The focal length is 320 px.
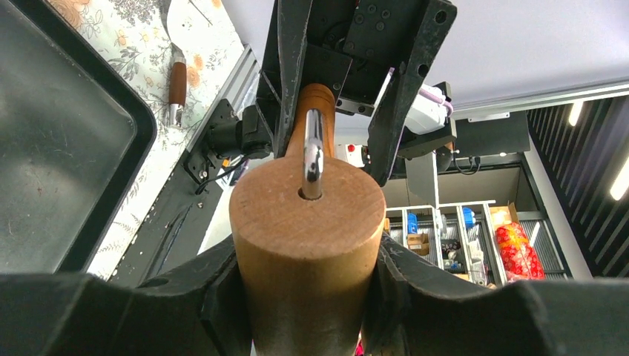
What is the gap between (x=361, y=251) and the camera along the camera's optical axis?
7.3cm

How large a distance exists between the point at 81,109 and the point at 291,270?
0.421 metres

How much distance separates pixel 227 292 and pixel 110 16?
19.33 inches

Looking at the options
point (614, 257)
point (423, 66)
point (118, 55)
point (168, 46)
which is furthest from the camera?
point (614, 257)

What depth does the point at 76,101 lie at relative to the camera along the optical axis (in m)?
0.368

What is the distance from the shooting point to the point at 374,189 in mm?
87

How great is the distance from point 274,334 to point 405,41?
0.201 meters

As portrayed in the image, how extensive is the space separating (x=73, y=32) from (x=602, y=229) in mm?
4544

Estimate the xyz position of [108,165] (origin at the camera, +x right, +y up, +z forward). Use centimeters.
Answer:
(-26.2, 2.0, 39.9)

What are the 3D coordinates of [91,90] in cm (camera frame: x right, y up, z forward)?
(-27.6, 11.1, 38.8)

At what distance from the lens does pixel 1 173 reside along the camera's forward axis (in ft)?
0.972

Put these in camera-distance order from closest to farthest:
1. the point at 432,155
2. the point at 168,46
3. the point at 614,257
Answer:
the point at 168,46 → the point at 432,155 → the point at 614,257

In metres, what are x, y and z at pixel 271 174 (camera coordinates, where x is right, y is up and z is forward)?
(-0.013, 0.002, 0.090)

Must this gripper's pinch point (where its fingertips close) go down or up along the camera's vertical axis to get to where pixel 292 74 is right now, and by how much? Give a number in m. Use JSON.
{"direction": "up", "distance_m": 0.081}

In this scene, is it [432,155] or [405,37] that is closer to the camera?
[405,37]

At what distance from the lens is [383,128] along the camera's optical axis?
0.215 meters

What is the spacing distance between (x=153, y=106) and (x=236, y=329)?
0.469 meters

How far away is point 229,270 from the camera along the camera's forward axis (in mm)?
97

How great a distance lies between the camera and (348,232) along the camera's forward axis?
0.074 m

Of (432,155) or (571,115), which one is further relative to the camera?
(571,115)

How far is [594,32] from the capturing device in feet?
2.190

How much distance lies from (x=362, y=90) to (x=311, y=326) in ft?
0.672

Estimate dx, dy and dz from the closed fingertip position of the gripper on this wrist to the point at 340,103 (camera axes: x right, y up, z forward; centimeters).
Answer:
(2.1, 8.1, 10.4)

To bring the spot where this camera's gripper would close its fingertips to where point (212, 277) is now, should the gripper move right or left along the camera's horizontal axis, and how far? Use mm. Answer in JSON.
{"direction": "left", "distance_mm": 27}

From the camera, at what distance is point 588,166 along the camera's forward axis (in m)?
3.422

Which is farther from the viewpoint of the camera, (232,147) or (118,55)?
(232,147)

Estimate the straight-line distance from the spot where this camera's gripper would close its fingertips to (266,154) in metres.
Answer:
0.413
